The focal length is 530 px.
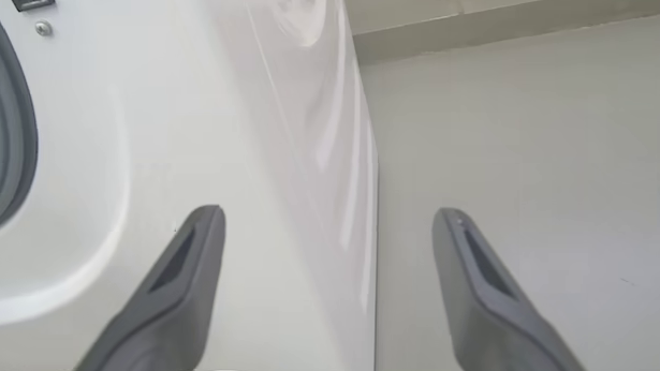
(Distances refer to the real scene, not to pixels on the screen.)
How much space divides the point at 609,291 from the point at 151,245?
45.5cm

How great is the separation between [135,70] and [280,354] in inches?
10.10

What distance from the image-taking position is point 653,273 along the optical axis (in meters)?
0.56

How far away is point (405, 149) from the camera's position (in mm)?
799

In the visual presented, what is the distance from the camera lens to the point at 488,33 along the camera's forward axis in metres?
0.94

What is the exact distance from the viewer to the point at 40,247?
1.281 feet

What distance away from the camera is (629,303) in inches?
21.12

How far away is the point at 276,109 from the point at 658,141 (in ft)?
1.96

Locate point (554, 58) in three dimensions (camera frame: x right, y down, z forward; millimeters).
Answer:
(373, -212, 878)

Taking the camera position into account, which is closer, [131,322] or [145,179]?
[131,322]

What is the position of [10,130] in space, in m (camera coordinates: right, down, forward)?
(-0.195, -0.033, 0.308)

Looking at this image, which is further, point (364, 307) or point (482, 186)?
point (482, 186)

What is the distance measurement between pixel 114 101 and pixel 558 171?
1.930 feet

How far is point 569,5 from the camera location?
907 mm

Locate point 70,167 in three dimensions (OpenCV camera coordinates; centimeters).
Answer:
(-16.7, -1.1, 33.0)

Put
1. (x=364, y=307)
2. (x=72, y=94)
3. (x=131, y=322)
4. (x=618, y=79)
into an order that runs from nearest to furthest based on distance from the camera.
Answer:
(x=131, y=322), (x=72, y=94), (x=364, y=307), (x=618, y=79)

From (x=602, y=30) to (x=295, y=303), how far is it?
81.3 cm

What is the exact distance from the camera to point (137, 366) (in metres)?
0.07

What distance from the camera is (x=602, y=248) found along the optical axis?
594 millimetres

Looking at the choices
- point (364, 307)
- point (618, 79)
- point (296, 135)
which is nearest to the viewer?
point (296, 135)

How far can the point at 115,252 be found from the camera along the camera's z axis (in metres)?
0.35

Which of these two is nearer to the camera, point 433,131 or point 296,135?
point 296,135

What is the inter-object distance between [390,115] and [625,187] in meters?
0.36
